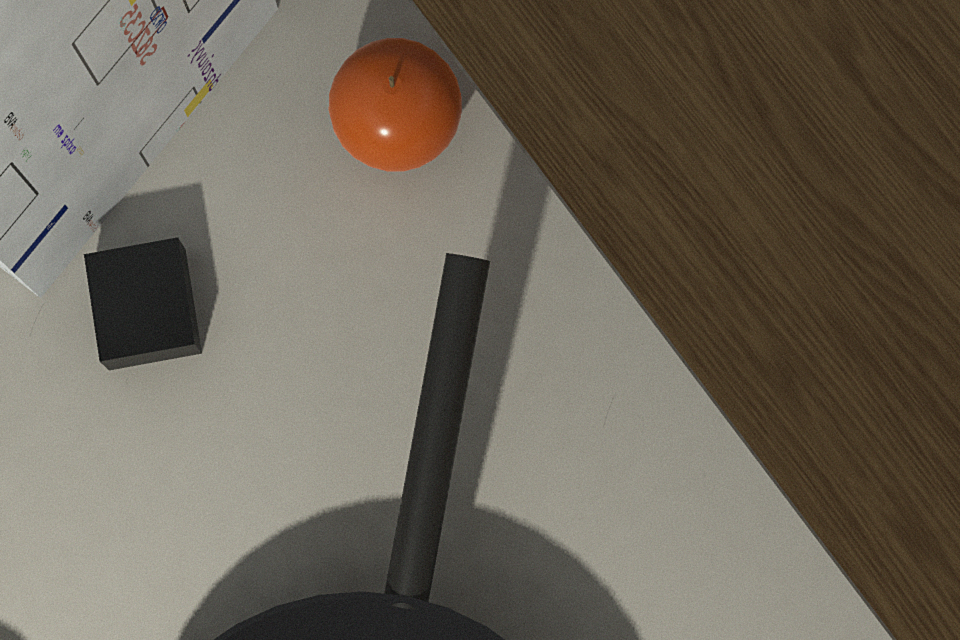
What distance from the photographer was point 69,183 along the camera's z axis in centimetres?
92.7

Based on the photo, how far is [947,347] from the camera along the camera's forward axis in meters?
1.794

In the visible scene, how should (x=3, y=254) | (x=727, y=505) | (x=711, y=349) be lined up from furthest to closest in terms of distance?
(x=711, y=349) > (x=727, y=505) > (x=3, y=254)

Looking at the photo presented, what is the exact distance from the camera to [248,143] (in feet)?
3.321

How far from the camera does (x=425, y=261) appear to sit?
0.999 meters

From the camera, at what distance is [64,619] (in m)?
0.962

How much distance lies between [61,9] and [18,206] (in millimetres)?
129

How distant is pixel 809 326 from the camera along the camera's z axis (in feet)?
5.901

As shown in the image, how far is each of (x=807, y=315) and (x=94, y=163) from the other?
998 millimetres

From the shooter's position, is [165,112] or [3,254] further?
[165,112]

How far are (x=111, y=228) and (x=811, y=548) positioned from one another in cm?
39.8

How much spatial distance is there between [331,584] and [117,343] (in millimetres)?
163

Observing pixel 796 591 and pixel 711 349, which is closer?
pixel 796 591

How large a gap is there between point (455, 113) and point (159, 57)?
0.152 m

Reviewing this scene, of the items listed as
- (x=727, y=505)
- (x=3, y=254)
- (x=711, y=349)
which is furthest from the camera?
(x=711, y=349)

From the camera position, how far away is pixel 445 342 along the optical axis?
0.921 m

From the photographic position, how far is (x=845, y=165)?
183.1 centimetres

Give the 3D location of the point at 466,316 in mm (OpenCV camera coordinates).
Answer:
(-7, -2, 922)

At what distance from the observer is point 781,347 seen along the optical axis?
179.5 cm

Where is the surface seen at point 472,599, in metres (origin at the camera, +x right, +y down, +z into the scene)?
(-0.004, 0.141, 0.963)

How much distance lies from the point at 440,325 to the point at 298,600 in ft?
0.488

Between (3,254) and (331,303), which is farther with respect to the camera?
(331,303)

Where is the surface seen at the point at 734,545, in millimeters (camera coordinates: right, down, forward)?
(129, 114, 968)
